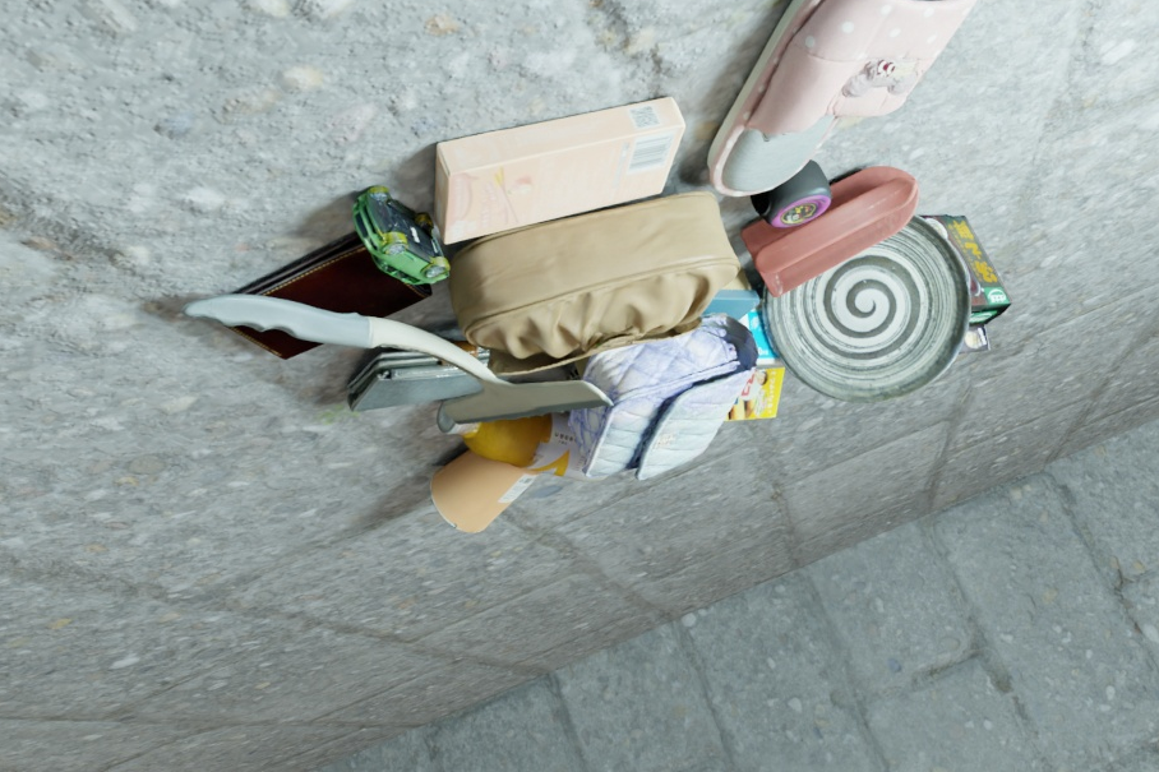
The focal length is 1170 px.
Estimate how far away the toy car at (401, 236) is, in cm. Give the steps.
Edges: (370, 186), (429, 285)
Actual size ≈ 7.3 cm
Apparent size = √((429 − 370)² + (285 − 186)²) = 115 px
Distance from the camera = focal length × actual size ÷ apparent size = 1170 × 7.3 ÷ 115 = 74.3 cm
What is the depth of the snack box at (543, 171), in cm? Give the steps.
Edges: (435, 196), (683, 136)
Actual size ≈ 16.5 cm
Apparent size = √((683 − 435)² + (196 − 136)²) = 255 px
Distance from the camera = focal length × actual size ÷ apparent size = 1170 × 16.5 ÷ 255 = 75.7 cm
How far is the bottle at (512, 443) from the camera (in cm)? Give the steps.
Edges: (436, 422), (568, 444)
Actual size ≈ 12.6 cm
Apparent size = √((568 − 436)² + (444 − 422)²) = 134 px
Distance from the camera = focal length × actual size ÷ apparent size = 1170 × 12.6 ÷ 134 = 110.0 cm
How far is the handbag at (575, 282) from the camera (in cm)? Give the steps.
Edges: (455, 317), (732, 249)
Actual size ≈ 20.6 cm
Apparent size = √((732 − 455)² + (317 − 249)²) = 285 px
Distance from the camera = focal length × actual size ÷ apparent size = 1170 × 20.6 ÷ 285 = 84.6 cm
